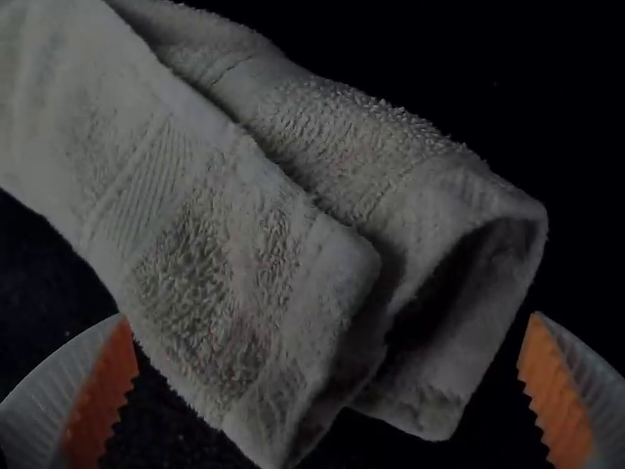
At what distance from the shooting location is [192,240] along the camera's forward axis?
0.131 meters

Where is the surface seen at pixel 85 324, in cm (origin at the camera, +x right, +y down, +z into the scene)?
(-9.4, 3.2, 19.5)

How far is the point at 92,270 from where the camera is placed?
0.643ft

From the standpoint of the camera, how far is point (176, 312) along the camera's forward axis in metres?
0.130

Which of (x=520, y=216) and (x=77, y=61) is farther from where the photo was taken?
(x=77, y=61)

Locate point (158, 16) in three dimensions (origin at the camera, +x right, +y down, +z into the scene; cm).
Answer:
(-5.3, -7.5, 15.5)

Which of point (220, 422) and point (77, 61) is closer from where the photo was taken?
point (220, 422)

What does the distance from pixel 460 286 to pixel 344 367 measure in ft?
0.115

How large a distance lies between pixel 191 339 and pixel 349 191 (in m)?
0.052

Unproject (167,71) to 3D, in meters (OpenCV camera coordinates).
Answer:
(-0.043, -0.049, 0.140)

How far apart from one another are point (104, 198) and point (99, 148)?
1.8cm

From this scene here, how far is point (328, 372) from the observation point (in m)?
0.107

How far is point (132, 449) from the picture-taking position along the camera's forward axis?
184 millimetres

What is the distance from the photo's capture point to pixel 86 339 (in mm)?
108

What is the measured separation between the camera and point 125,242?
0.139 meters

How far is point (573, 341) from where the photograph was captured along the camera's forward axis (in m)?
0.103

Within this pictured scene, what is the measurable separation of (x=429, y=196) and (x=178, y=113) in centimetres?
7.2

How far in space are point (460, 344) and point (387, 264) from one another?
0.036 meters

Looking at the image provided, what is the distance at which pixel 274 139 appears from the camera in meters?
0.126
